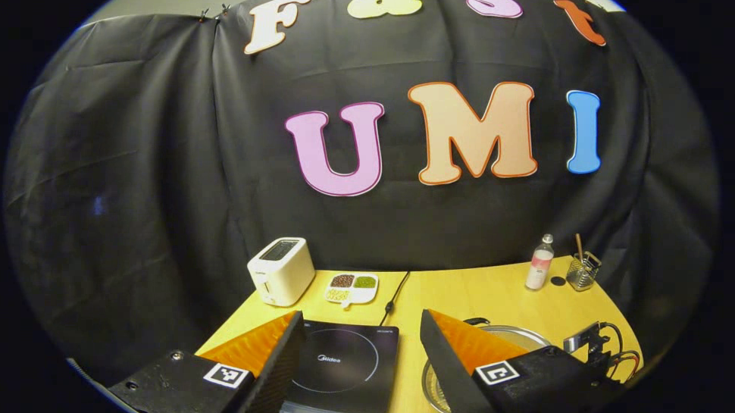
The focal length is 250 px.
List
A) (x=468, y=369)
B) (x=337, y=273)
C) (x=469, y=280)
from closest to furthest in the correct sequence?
(x=468, y=369)
(x=469, y=280)
(x=337, y=273)

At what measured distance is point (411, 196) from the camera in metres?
0.653

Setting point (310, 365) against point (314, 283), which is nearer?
point (310, 365)

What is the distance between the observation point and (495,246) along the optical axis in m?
0.658

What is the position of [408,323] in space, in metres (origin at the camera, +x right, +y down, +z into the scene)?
(0.099, 0.309, 0.501)

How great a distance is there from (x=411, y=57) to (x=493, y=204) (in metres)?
0.510

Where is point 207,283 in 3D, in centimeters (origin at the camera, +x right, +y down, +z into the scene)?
(-54.4, 29.6, 65.6)

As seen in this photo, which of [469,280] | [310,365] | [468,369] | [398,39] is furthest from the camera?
[469,280]

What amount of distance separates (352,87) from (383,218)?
0.425 m

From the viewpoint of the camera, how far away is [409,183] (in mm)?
641

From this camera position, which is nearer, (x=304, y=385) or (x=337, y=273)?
(x=304, y=385)

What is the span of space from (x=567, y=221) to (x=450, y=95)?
57.0 centimetres

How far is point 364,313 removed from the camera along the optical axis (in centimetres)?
54.9

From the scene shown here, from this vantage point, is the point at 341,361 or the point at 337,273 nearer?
the point at 341,361

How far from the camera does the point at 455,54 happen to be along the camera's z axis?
1.613 feet

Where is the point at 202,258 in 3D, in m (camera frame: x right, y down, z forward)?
(-0.546, 0.197, 0.653)

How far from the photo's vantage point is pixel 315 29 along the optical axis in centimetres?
52.4

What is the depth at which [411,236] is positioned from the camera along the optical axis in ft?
2.274

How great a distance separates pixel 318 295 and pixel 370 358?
0.312 meters

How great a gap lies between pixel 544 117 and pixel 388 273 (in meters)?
0.709

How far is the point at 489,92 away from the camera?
1.678 ft

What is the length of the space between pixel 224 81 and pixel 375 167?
0.637 metres

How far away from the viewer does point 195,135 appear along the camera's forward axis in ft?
2.072
